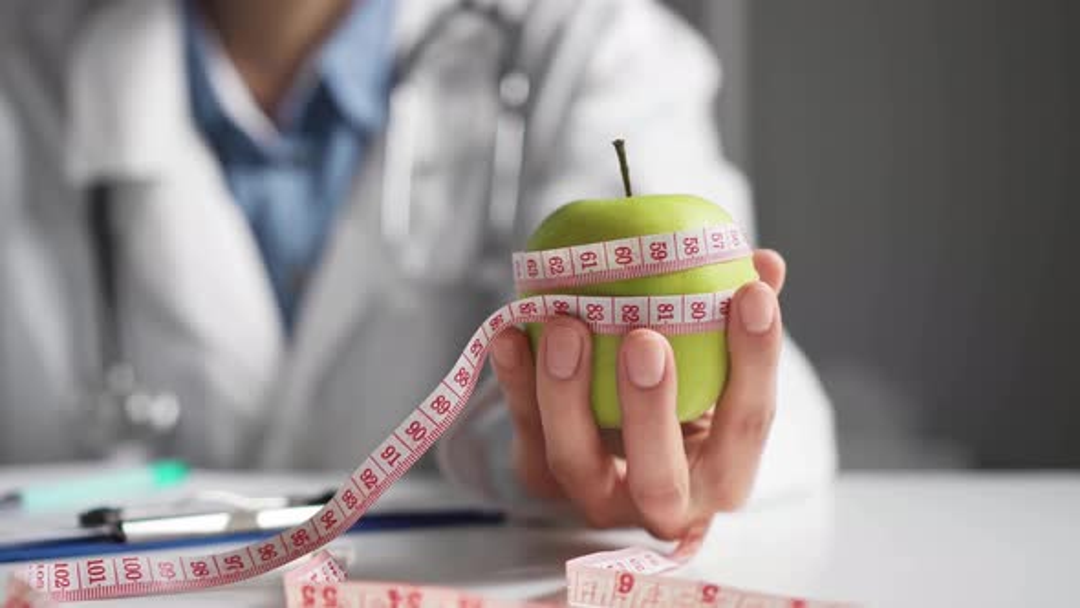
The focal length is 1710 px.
### Could you tell me the width of the green apple seen at [705, 279]?
About 0.068 m across.

